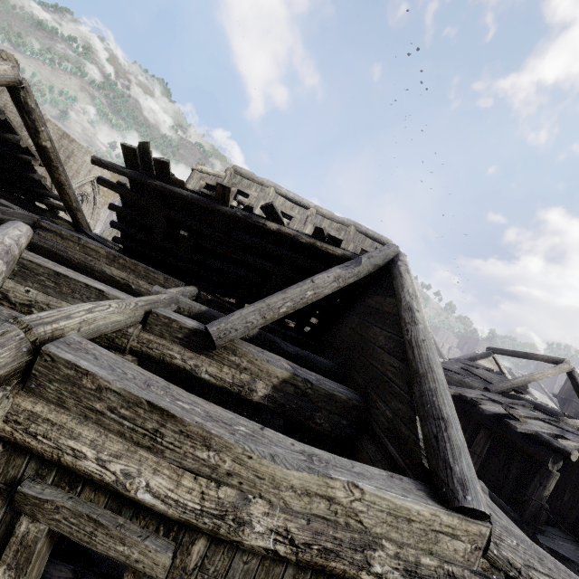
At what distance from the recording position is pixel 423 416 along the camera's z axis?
11.6 ft

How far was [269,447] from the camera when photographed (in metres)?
2.60

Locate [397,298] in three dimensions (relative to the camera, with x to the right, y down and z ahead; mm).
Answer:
(2077, 165, 5562)

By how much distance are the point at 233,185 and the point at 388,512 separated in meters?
13.9

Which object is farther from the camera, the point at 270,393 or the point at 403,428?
the point at 270,393

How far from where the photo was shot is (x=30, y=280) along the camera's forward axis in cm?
450

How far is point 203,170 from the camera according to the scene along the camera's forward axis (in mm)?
16094

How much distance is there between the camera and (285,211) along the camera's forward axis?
14.2 m

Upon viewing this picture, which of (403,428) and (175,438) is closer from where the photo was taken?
(175,438)

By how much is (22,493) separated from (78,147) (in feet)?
76.1

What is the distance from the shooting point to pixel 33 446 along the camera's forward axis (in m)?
2.26

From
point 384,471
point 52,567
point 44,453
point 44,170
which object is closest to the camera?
point 44,453

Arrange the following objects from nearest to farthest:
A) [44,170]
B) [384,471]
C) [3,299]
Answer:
1. [384,471]
2. [3,299]
3. [44,170]

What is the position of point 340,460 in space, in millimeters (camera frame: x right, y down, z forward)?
(510, 1711, 2889)

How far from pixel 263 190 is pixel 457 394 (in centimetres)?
1274

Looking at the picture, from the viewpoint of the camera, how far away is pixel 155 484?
7.63 ft

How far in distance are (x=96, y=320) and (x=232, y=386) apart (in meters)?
2.35

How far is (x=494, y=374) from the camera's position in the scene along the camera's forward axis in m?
16.3

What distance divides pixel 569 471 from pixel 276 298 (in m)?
12.9

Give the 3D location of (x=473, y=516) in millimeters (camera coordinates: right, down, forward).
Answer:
(1733, 2133, 2725)

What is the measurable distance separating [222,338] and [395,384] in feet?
9.45

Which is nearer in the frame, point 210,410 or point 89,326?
point 210,410

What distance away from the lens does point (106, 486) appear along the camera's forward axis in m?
2.34
